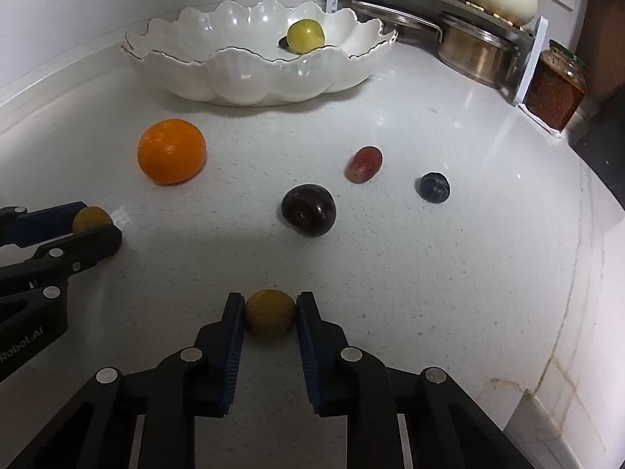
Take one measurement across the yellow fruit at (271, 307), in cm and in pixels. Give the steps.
True size ≈ 2.3 cm
Endpoints: (271, 288), (271, 342)
Size in pixels = 342 - 288 = 54 px
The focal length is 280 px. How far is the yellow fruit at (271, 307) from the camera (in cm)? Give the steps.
Depth = focal length · true size / size in pixels = 280 · 2.3 / 54 = 11.9 cm
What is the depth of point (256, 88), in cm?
19.0
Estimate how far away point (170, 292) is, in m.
0.133
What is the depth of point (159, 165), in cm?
16.0
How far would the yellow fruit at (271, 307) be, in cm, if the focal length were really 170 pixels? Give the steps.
Depth = focal length · true size / size in pixels = 170 · 2.3 / 54 = 7.2 cm
